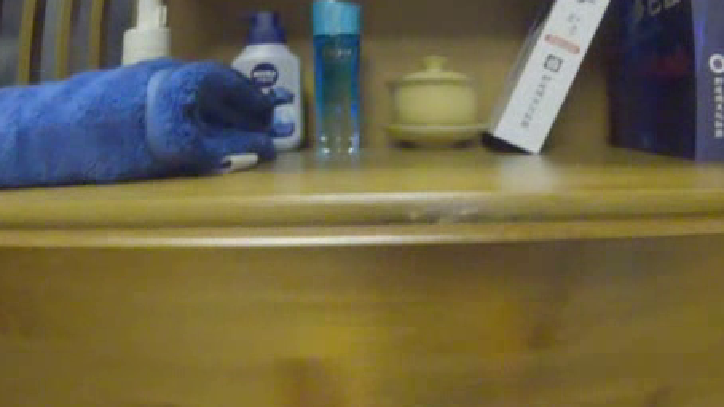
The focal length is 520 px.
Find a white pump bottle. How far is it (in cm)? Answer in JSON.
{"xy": [145, 21], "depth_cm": 35.1}
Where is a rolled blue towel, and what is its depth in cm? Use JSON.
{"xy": [93, 122], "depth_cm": 18.4}
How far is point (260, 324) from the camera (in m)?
0.138
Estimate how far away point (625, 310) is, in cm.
14.8
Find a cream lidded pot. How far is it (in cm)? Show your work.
Location: (432, 101)
Edge pixels: (391, 102), (477, 102)
Apparent size = 477 - 391 = 86 px
Real size ≈ 6.6 cm
Distance from the camera = focal length · real size / apparent size = 520 · 6.6 / 86 = 39.9 cm
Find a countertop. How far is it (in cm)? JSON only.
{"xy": [428, 193], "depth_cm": 15.4}
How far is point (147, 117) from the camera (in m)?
0.189
